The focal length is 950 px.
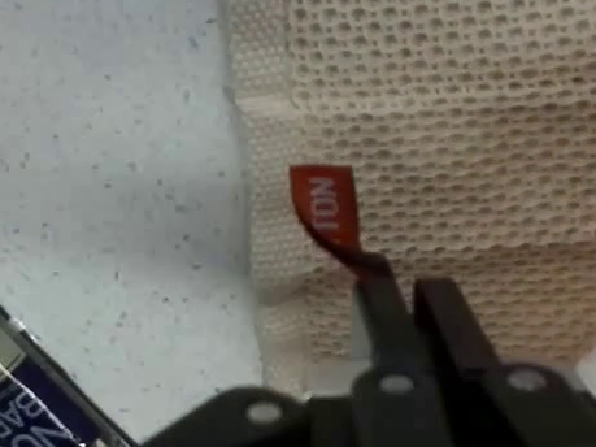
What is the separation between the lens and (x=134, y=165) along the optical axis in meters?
0.296

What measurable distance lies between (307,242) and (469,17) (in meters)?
0.081

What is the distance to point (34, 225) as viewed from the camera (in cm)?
31.2

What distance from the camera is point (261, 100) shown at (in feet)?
0.905

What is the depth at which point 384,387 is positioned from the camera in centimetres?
12.3

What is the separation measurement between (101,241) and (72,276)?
0.063ft

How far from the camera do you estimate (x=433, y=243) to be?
288 mm

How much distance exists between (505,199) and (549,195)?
1.2cm

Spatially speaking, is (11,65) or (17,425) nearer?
(11,65)

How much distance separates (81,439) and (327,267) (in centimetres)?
11.6

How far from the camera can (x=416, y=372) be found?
0.128 metres

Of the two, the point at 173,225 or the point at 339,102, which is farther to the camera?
the point at 173,225

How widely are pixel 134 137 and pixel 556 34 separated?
126 mm

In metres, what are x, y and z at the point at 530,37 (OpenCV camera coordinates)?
(0.062, -0.050, 0.259)

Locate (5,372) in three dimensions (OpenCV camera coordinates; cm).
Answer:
(-10.2, 5.2, 32.2)

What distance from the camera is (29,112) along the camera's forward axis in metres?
0.292

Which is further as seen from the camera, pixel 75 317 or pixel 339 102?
pixel 75 317

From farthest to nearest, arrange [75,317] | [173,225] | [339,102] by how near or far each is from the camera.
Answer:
[75,317], [173,225], [339,102]

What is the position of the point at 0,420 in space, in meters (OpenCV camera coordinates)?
(-0.106, 0.070, 0.329)

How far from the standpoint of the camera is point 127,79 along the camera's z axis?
11.13 inches

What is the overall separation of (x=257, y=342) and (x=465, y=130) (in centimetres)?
10.2

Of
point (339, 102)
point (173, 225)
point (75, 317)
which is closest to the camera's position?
point (339, 102)

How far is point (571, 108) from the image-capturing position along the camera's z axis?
0.265 m
